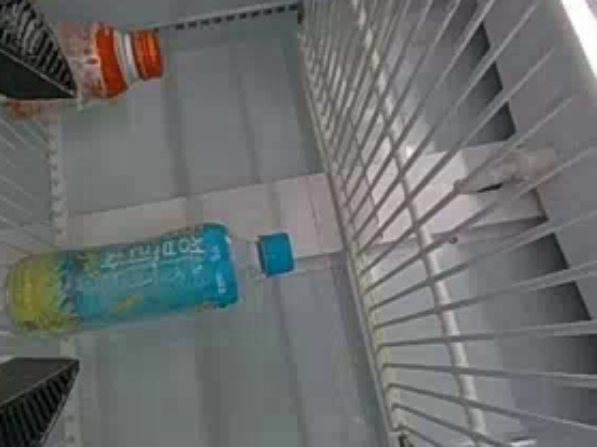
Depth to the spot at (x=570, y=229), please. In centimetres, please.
I'd estimate 45.4 cm.
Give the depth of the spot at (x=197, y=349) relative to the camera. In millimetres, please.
That's 447 mm.
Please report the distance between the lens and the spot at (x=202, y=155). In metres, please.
Looks like 0.501 m.
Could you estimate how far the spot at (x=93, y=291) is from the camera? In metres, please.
Roughly 0.308 m from the viewpoint.
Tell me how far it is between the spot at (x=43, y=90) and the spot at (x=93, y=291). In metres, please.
Somewhere around 0.188 m.
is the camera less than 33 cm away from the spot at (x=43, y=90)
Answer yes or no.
yes
